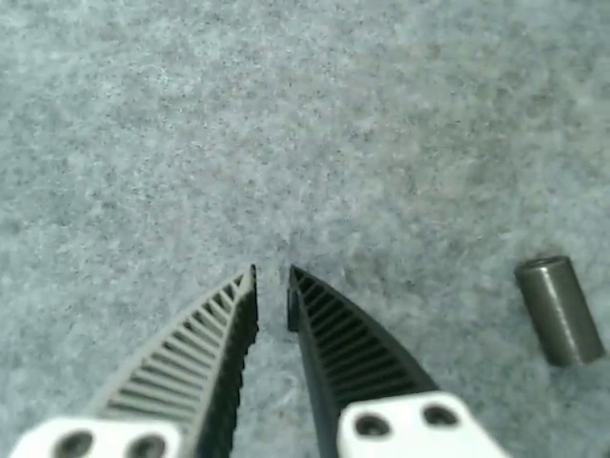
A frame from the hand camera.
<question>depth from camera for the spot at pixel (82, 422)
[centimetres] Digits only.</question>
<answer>7.3</answer>
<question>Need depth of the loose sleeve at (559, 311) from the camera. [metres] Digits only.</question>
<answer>0.145</answer>
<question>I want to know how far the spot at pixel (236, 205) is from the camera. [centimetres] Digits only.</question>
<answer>16.8</answer>
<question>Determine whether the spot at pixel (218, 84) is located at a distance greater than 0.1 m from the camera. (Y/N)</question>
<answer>Y</answer>
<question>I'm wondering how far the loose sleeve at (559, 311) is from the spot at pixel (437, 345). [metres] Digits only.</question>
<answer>0.042</answer>
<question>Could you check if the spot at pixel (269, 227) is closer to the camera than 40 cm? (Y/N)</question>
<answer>Y</answer>
